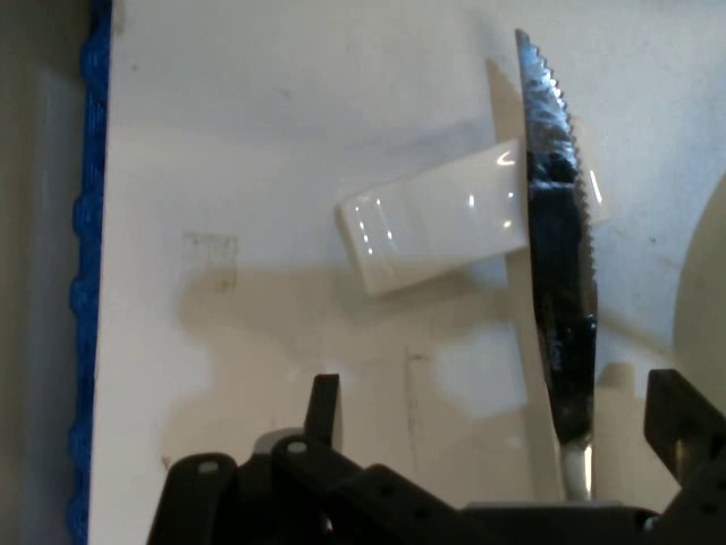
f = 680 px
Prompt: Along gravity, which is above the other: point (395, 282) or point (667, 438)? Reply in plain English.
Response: Point (667, 438) is higher.

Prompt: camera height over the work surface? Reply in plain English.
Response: The camera is at 8.6 in.

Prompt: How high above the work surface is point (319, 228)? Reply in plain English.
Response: Its height is 0.0 in.

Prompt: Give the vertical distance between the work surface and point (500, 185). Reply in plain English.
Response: It's 0.7 in up.

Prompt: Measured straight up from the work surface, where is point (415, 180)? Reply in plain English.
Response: Its height is 0.7 in.

